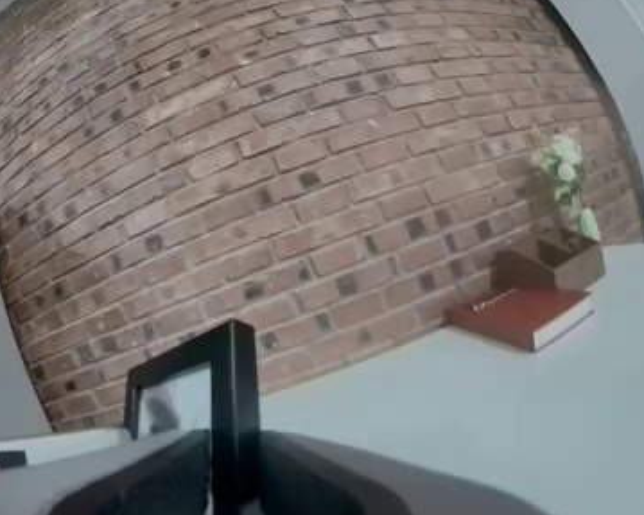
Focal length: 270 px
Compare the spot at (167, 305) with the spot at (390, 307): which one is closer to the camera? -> spot at (167, 305)
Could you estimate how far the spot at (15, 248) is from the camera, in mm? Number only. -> 419
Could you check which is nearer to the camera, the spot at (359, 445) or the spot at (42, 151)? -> spot at (359, 445)
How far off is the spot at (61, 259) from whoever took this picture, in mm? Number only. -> 450
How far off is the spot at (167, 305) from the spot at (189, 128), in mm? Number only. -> 397
